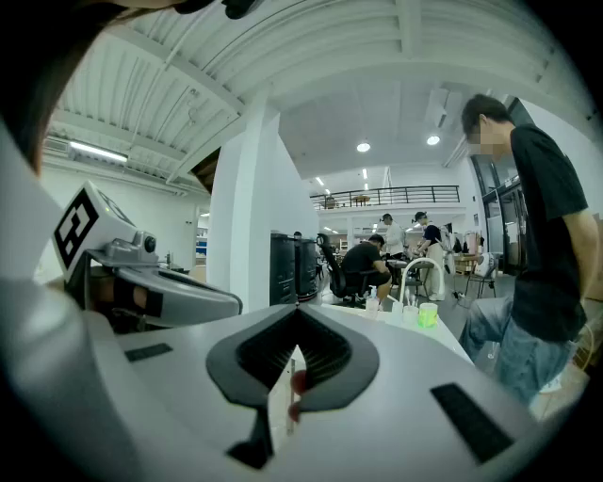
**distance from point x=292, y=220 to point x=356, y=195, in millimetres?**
They're about 4655 mm apart.

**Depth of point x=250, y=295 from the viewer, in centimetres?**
Its depth is about 93.6 cm.

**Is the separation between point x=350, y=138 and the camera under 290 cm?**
no

